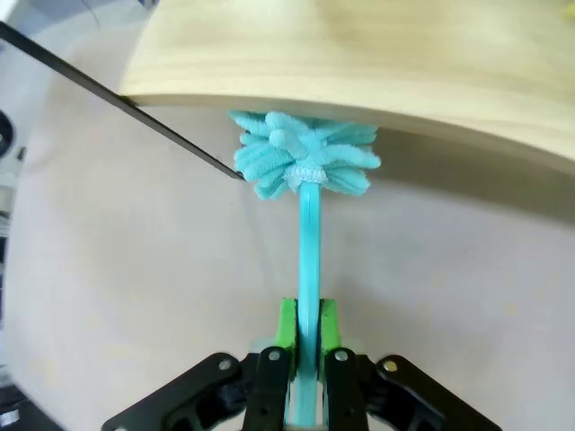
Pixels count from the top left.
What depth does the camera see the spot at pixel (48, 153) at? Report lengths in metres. I'd say 0.38 metres.
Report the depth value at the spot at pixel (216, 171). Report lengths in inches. Maybe 12 inches.
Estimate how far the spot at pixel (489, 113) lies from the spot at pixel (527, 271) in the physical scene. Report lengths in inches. About 8 inches.
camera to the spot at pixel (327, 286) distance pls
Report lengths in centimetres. I'd say 26 centimetres.
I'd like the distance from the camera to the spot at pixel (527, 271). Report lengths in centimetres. The camera is 22 centimetres from the spot at pixel (527, 271).
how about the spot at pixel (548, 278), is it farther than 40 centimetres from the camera No.
